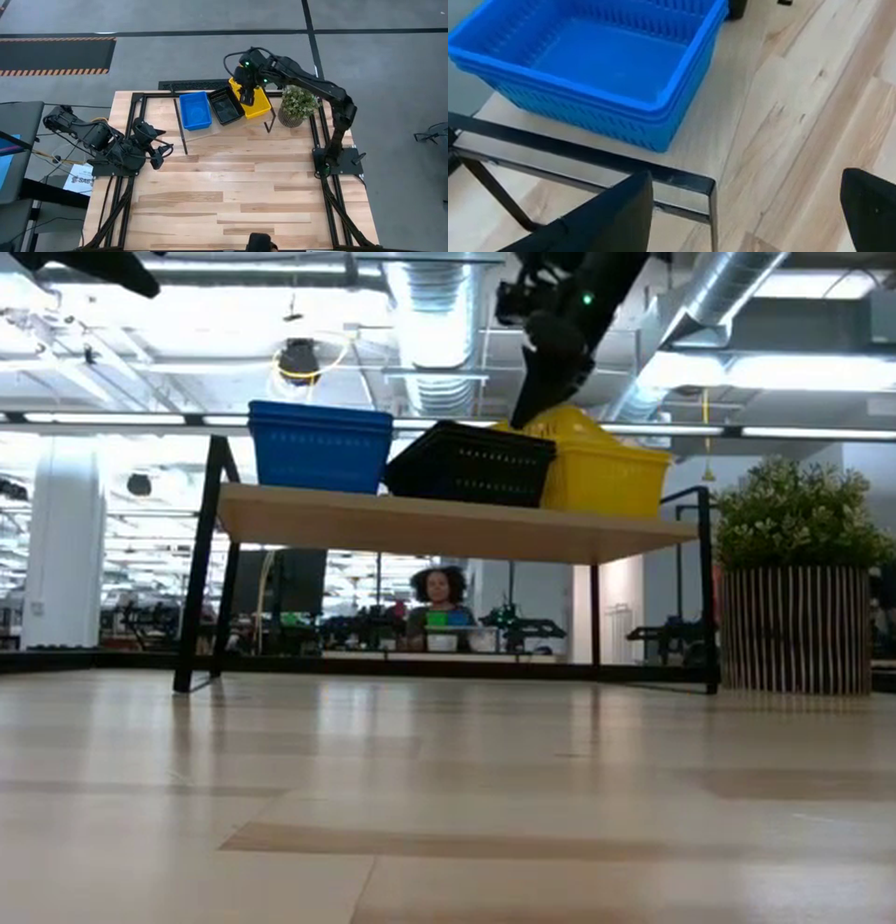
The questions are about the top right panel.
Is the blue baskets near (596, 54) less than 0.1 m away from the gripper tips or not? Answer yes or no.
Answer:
no
